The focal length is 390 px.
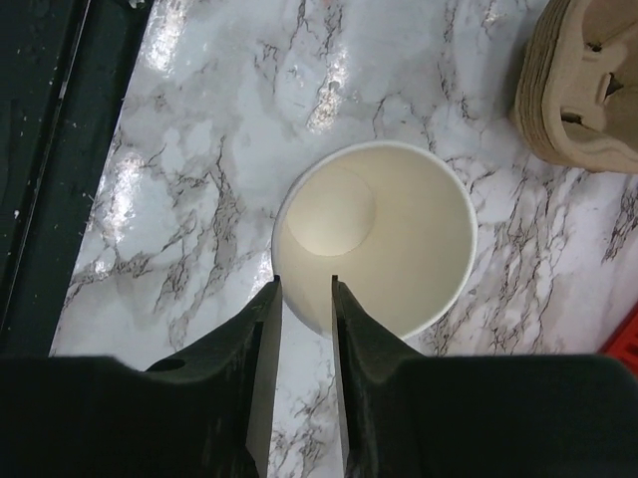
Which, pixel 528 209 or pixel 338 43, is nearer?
pixel 338 43

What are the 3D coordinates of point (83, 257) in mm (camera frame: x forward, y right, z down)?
(248, -152, 10)

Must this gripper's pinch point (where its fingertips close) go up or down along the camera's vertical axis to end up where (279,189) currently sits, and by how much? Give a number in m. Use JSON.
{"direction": "up", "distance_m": 0.054}

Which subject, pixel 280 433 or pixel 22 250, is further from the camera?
pixel 280 433

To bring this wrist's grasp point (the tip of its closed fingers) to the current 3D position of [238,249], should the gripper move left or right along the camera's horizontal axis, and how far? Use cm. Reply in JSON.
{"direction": "left", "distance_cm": 5.0}

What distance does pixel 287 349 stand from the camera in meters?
0.290

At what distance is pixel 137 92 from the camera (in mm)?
230

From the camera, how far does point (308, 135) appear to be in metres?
0.254

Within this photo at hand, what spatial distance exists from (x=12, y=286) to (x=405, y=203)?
9.94 inches

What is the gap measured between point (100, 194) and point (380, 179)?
172 millimetres

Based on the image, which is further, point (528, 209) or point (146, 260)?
point (528, 209)

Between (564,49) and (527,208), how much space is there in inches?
4.93

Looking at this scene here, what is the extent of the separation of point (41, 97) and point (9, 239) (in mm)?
89

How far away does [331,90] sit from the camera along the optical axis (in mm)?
250

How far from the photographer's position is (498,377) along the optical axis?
3.3 cm

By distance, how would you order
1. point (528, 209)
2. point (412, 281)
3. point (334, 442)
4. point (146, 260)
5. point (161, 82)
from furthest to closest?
point (334, 442)
point (528, 209)
point (146, 260)
point (161, 82)
point (412, 281)

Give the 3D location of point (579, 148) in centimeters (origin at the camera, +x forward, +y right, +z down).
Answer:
(22.0, 14.7, -5.2)

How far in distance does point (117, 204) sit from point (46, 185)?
0.139ft

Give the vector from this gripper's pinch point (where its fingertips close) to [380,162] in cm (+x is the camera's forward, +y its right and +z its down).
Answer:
(5.1, 3.6, -6.0)

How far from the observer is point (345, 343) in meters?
0.089

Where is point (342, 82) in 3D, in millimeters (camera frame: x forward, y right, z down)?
(250, 13, -102)

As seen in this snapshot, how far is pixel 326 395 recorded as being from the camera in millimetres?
306

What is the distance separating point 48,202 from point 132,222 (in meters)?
0.051

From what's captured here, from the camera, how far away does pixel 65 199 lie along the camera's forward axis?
0.241 metres

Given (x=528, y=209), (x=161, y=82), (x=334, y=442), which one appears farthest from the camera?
(x=334, y=442)

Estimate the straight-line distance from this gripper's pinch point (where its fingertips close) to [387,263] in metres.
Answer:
0.095

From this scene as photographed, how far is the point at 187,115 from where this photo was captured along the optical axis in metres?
0.238
